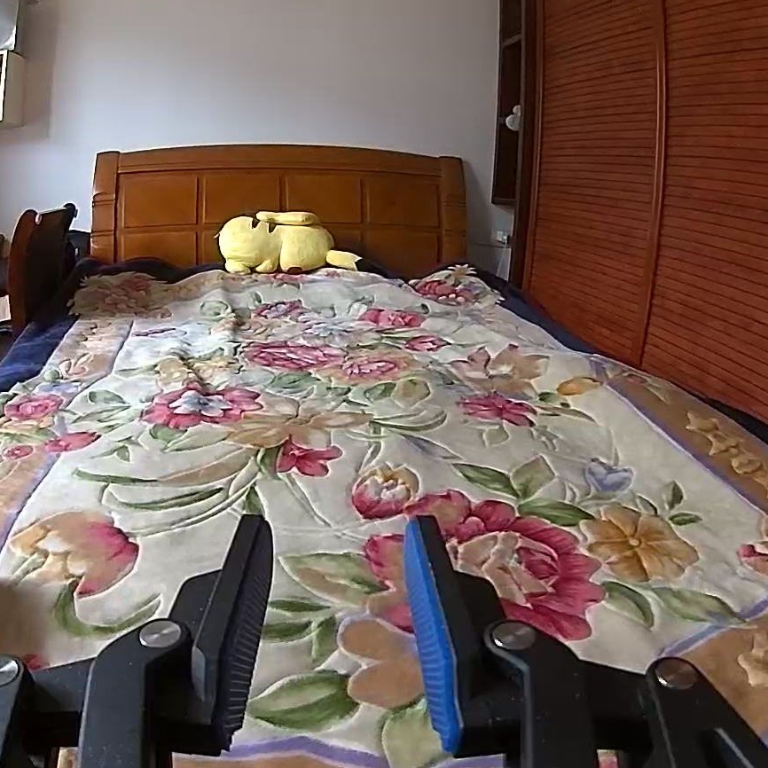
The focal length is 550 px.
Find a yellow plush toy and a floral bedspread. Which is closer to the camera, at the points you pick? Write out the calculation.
Yellow plush toy: at (275, 240), depth ~ 173.6 cm
Floral bedspread: at (340, 404), depth ~ 95.1 cm
Comparison: 95.1 < 173.6
Closer to the camera: floral bedspread
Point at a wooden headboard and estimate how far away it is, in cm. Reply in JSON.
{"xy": [394, 208], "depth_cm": 200.2}
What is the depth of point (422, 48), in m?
1.849
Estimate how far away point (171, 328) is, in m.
1.372
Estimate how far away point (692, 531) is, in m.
0.595
